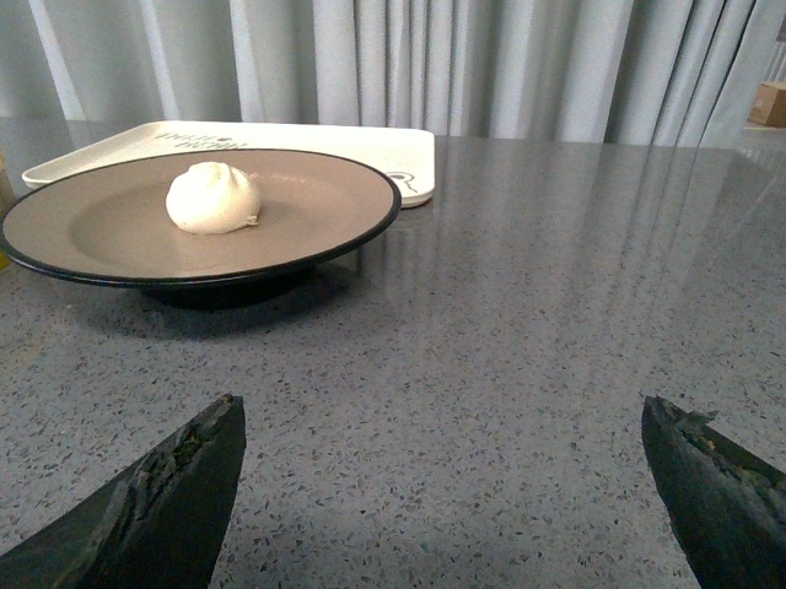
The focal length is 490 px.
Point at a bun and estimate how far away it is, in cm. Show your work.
Pixel: (214, 196)
Opposite edges: (166, 198), (260, 198)
Apparent size = 260 − 166 = 94 px
True size ≈ 5.7 cm
Distance from the camera = focal length × true size ÷ apparent size = 490 × 5.7 ÷ 94 = 29.7 cm
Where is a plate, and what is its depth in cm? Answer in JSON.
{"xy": [344, 239], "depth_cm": 24.3}
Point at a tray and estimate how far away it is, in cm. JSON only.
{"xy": [369, 145], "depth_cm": 59.7}
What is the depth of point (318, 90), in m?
0.675
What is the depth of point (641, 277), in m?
0.319
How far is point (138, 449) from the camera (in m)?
0.184
